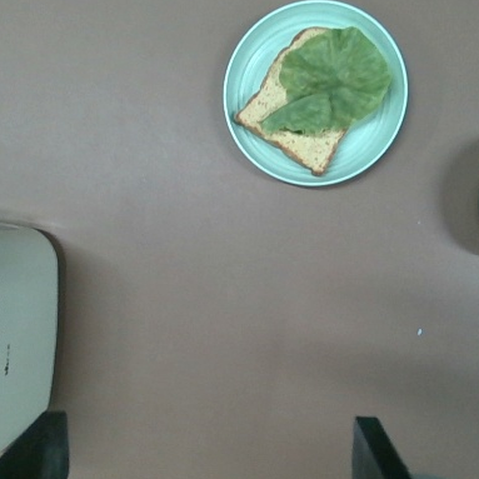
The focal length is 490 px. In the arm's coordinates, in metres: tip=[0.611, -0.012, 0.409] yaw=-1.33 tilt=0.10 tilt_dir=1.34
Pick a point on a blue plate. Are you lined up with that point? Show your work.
Blue plate: pixel (372, 135)
Going straight down, the gripper lands at: (265, 298)
Gap right in the picture ≈ 0.121 m
Gap up in the picture ≈ 0.181 m
Picture right, in the arm's axes = (cos(yaw), sin(yaw)) = (cos(-1.33), sin(-1.33)) = (0.238, -0.971)
Picture up, in the arm's axes = (-sin(yaw), cos(yaw)) = (0.971, 0.238)
Move = gap right * picture right + gap up * picture up = 0.121 * (0.238, -0.971) + 0.181 * (0.971, 0.238) = (0.205, -0.074) m
Goal = tip + move = (0.611, -0.012) + (0.205, -0.074) = (0.816, -0.086) m
Distance to move = sqrt(0.205^2 + (-0.074)^2) = 0.218 m
Lined up (within 0.02 m)? 0.218 >= 0.02, so no
